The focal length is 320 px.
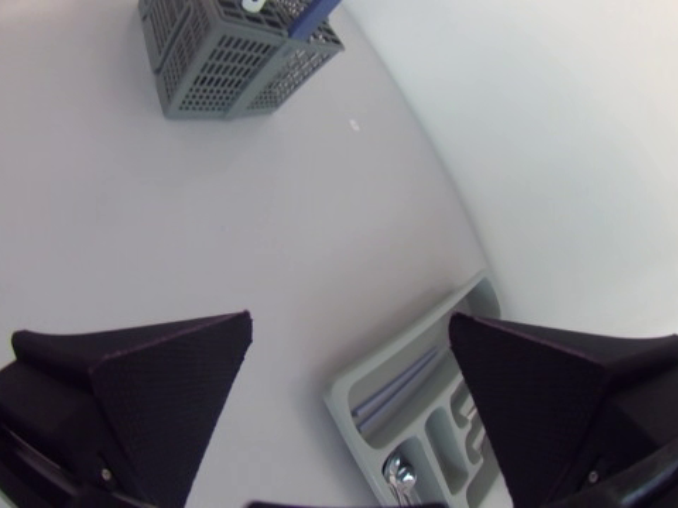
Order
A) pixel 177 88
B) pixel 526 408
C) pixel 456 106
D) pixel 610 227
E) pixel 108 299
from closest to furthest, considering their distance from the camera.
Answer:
pixel 526 408 < pixel 108 299 < pixel 177 88 < pixel 610 227 < pixel 456 106

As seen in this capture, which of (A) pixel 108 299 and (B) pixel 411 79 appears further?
(B) pixel 411 79

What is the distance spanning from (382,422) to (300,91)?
0.418m

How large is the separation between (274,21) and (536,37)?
1.872 ft

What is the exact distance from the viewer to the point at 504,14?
1.530 feet

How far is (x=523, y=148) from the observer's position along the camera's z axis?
55.1cm

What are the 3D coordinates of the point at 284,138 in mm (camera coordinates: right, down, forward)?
(-63, -130, 346)

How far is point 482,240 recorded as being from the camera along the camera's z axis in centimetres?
66.5

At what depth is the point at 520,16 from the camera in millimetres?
448

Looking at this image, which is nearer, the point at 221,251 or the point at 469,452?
the point at 221,251

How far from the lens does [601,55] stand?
374mm

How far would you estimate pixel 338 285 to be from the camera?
0.328 meters

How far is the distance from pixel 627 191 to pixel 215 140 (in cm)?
70.2

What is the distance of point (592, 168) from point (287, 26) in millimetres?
602

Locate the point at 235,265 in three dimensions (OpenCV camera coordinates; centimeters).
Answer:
(-8.6, 1.0, 25.6)

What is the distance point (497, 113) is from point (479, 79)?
84 mm

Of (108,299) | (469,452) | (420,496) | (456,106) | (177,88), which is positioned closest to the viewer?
(108,299)

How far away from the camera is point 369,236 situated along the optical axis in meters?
0.392

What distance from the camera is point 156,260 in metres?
0.210

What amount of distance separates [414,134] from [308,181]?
36.4 centimetres

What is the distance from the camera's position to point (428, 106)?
647 millimetres

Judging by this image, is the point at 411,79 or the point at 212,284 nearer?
the point at 212,284

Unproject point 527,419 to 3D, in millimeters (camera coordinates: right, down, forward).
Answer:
(41, 37, 55)
